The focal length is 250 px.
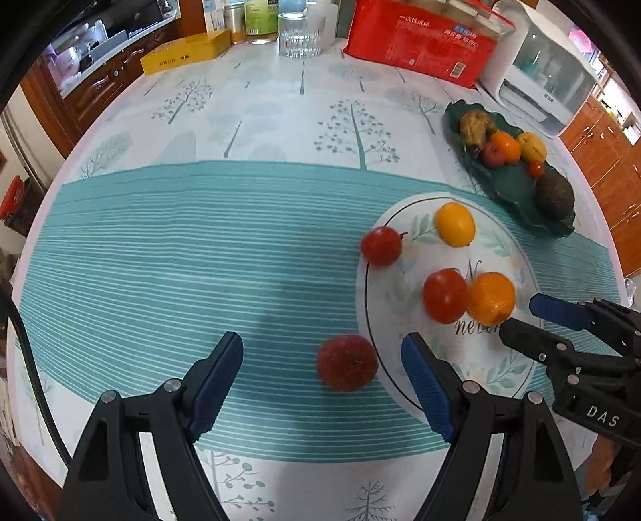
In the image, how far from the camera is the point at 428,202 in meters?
0.20

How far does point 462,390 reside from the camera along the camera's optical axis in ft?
0.22

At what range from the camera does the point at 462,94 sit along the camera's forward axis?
32.1 cm

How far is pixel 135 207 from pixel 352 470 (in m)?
0.27

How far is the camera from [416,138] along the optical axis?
0.23 metres

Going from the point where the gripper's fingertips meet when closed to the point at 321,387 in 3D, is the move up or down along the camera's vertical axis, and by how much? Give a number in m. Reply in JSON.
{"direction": "down", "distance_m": 0.037}

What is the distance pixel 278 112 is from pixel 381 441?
1.036 ft

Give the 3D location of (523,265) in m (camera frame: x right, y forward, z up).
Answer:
(0.207, 0.187, 0.006)

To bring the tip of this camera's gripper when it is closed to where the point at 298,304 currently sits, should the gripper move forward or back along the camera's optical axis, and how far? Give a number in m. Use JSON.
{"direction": "forward", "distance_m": 0.027}

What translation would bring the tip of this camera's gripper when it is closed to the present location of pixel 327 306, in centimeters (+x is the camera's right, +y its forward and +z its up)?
(0.5, 2.8, 1.2)

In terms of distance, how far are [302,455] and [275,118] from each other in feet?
0.98

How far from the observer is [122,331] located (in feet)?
0.45

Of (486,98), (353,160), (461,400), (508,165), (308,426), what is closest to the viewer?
(461,400)

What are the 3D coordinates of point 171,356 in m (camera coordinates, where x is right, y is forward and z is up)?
(-0.099, 0.136, -0.057)

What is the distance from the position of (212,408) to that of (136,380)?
109mm

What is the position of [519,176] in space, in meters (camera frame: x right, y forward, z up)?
(0.268, 0.231, 0.127)

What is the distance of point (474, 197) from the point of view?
8.28 inches

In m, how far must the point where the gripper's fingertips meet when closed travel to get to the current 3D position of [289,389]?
0.04

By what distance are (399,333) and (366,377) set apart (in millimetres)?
45

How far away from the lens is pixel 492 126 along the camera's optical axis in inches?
9.28

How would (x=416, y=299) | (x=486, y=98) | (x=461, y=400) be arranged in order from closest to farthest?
(x=461, y=400)
(x=416, y=299)
(x=486, y=98)

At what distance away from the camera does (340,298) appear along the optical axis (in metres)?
0.16

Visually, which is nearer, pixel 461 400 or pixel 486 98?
pixel 461 400

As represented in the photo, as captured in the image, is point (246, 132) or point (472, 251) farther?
point (246, 132)

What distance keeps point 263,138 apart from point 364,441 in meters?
0.27

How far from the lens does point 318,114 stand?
23.3 cm

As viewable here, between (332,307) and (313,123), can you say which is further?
(313,123)
